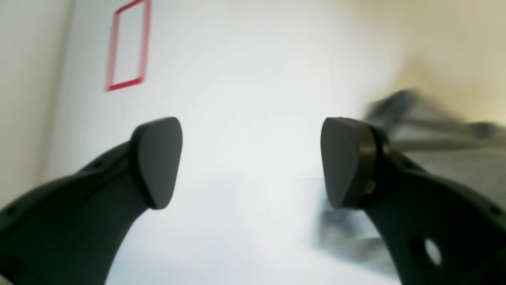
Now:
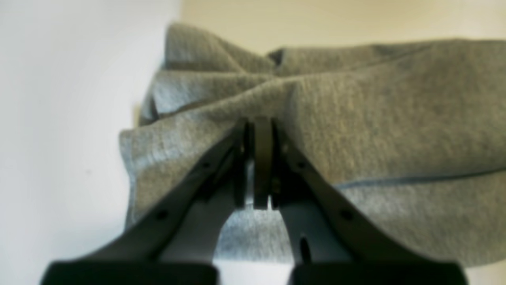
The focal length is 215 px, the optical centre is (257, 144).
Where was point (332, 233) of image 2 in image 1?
on the gripper
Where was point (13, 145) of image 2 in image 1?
[222, 145]
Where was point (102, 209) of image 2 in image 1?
[285, 207]
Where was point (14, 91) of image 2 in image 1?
[233, 108]
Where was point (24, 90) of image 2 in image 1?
[242, 109]
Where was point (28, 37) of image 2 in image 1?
[253, 74]
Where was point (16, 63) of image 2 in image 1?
[239, 90]
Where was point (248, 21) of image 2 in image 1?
[448, 94]
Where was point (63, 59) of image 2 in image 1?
[279, 95]
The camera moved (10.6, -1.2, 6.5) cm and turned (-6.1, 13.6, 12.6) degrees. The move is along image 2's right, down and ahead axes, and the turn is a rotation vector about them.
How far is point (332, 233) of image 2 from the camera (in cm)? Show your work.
Match in image 1: it moves with the camera, so can't triangulate
Depth by eye ≈ 5.8 cm
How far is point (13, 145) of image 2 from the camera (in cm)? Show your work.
Match in image 1: (222, 145)
Lens distortion: too large to triangulate
Depth by eye ≈ 18.1 cm
